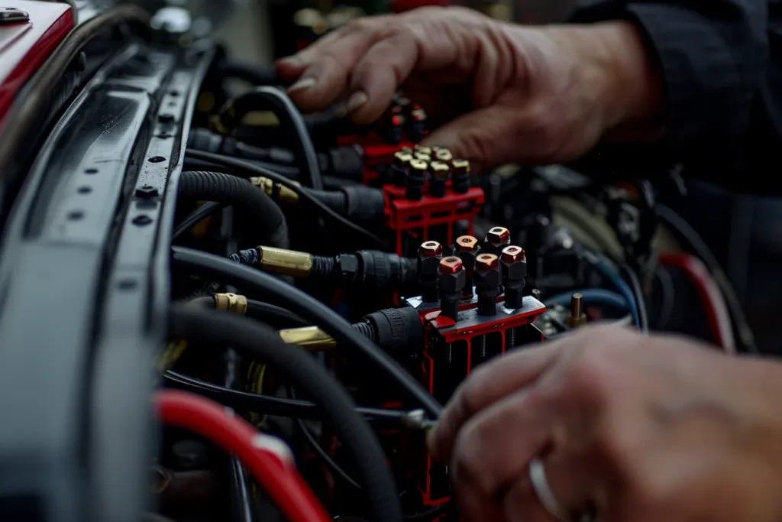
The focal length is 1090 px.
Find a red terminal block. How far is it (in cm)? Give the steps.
Pixel: (464, 358)
Edge pixels: (415, 481), (495, 257)
Size in the image = sqrt((495 - 415)^2 + (481 - 257)^2) = 238 px
Actual size ≈ 10.8 cm
Distance from the camera = focal length * actual size / size in the image = 1090 * 10.8 / 238 = 49.5 cm
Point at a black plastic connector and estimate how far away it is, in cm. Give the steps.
Pixel: (397, 330)
Edge pixels: (369, 314), (422, 346)
Size in the image = sqrt((422 - 369)^2 + (346 - 314)^2) = 62 px
Actual size ≈ 2.8 cm
Distance from the camera = focal length * actual size / size in the image = 1090 * 2.8 / 62 = 49.2 cm
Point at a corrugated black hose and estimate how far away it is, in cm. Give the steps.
Pixel: (239, 200)
Edge pixels: (182, 172), (287, 229)
Size in the image = sqrt((287 - 182)^2 + (229 - 172)^2) = 119 px
Actual size ≈ 5.6 cm
Distance from the camera = focal length * actual size / size in the image = 1090 * 5.6 / 119 = 51.3 cm
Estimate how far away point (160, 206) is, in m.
0.443
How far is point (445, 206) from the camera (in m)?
0.580
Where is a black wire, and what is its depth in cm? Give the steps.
Pixel: (310, 315)
Edge pixels: (173, 247), (441, 406)
Size in the image = sqrt((441 - 173)^2 + (406 - 247)^2) = 312 px
Actual size ≈ 12.6 cm
Distance from the camera = focal length * actual size / size in the image = 1090 * 12.6 / 312 = 44.0 cm
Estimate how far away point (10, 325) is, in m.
0.378
